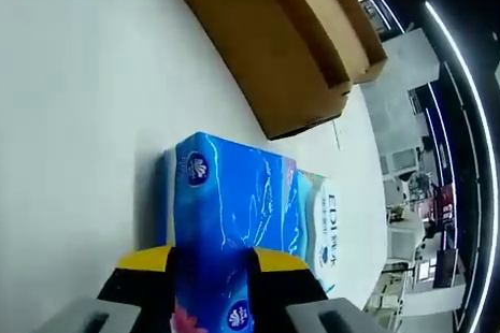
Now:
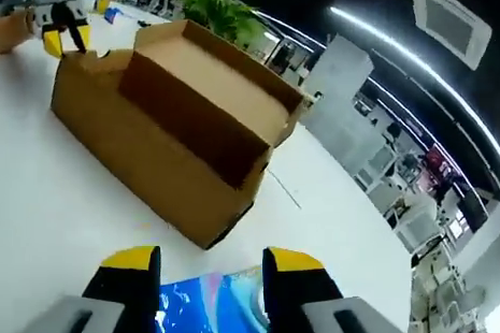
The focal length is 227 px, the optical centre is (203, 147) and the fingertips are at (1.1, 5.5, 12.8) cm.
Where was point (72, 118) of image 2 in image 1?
out of view
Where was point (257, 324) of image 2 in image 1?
[304, 225]
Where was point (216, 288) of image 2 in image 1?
[290, 174]
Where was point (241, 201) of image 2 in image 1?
[330, 105]
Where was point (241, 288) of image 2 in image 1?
[302, 186]
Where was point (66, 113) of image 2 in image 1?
out of view
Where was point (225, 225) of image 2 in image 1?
[301, 123]
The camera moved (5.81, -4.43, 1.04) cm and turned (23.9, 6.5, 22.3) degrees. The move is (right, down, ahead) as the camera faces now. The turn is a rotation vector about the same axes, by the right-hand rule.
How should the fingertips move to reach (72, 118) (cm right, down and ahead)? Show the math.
Same point in image 1: out of view, so can't triangulate
Depth ≈ 26.2 cm
Right of the camera ≈ -17.4 cm
Down from the camera ≈ -3.8 cm
Offset = (right, down, depth) − fingertips = (-17.4, -3.8, 26.2) − (1.1, 5.5, 12.8) = (-18.5, -9.3, 13.4) cm
Between the fingers? no
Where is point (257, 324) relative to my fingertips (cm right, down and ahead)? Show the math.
Same point in image 1: (304, 225)
Lens distortion: large, but it has little effect on this depth
With the camera's turn undone = (304, 225) rotated by (-23.9, -6.5, -22.3) degrees = (338, 292)
Disparity in x = 338 − 257 = 81 px
Pixels from centre = 338 − 203 = 135 px
Depth = (focal length × move right − pixels from centre × move ahead) ÷ disparity = (227 × 5.81 − 135 × 1.04) ÷ 81 = (1318.87 − 140.4) ÷ 81 = 1178.47 ÷ 81 = 14.5 cm
Right of the camera ≈ 4.6 cm
Down from the camera ≈ 15.2 cm
Offset = (right, down, depth) − fingertips = (4.6, 15.2, 14.5) − (1.1, 5.5, 12.8) = (3.5, 9.7, 1.7) cm
Between the fingers? no
